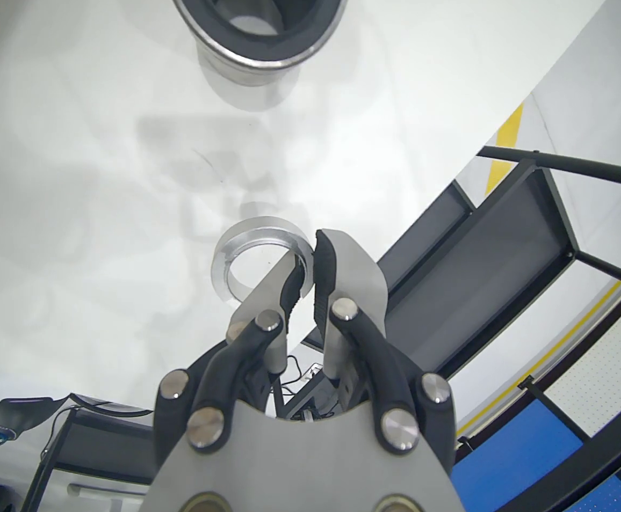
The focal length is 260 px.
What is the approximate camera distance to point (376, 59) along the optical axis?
13.7cm

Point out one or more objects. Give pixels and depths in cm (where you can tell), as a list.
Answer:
- dark-lined metal cup (258, 26): 11.7 cm
- metal ring (248, 229)

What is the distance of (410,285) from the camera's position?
0.534 metres

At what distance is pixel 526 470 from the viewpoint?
1.618 meters

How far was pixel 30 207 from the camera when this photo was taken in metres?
0.133

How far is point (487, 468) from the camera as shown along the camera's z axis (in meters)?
1.808

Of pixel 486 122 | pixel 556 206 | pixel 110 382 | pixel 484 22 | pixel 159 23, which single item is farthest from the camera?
pixel 556 206

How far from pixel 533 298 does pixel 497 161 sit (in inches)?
21.94

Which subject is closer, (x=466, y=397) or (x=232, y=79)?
(x=232, y=79)

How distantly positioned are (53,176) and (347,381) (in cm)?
17.8

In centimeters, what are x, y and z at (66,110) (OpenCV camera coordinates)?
(-12.1, -7.2, 11.6)

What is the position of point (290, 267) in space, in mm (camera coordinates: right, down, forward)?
(-10, 5, 115)

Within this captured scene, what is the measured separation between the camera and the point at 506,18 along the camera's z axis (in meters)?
0.140

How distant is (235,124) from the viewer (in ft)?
0.454

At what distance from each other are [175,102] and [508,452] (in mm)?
2730

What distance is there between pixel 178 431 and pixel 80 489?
179.4 cm

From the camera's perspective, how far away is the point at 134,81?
0.387 ft
